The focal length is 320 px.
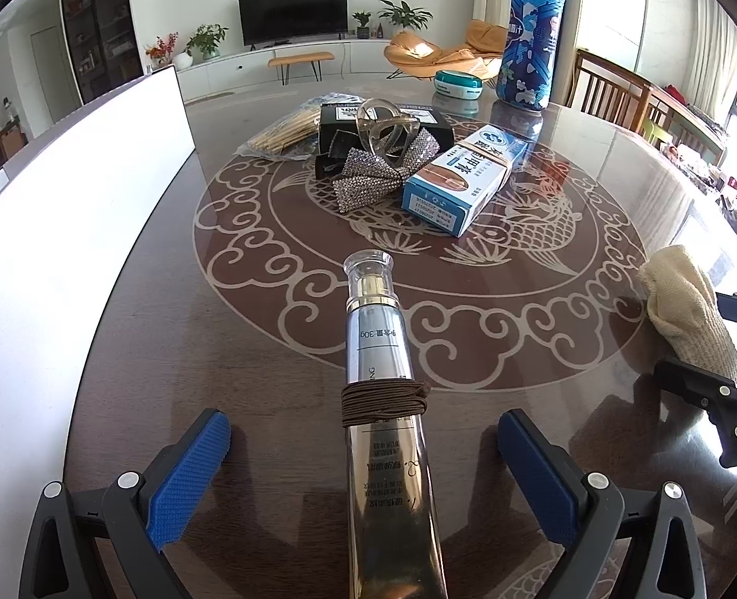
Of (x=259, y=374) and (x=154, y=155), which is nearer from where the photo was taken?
(x=259, y=374)

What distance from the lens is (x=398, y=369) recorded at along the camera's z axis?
0.10 metres

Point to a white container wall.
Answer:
[59, 251]

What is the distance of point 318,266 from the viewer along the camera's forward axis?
0.16 m

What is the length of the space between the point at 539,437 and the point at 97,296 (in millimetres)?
227

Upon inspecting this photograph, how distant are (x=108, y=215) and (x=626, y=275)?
350mm

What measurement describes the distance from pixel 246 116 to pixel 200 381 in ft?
1.17

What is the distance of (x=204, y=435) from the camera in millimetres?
85

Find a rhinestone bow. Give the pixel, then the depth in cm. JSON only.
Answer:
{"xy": [375, 174], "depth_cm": 18.8}

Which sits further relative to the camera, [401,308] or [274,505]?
[401,308]

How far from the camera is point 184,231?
18.8 cm

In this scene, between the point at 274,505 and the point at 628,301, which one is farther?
the point at 628,301

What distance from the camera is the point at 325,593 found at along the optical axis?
0.236 feet

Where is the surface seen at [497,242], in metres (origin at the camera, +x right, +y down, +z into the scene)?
(0.078, -0.035, 0.180)

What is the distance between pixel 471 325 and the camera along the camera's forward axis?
0.465 feet

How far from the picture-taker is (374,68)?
218.6 cm

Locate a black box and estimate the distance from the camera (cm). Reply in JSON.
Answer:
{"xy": [339, 122], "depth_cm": 20.8}

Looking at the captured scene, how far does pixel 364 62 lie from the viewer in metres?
2.14

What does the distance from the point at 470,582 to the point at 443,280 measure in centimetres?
13.7

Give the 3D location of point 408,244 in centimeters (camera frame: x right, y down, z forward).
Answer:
(2.2, -3.1, 17.6)
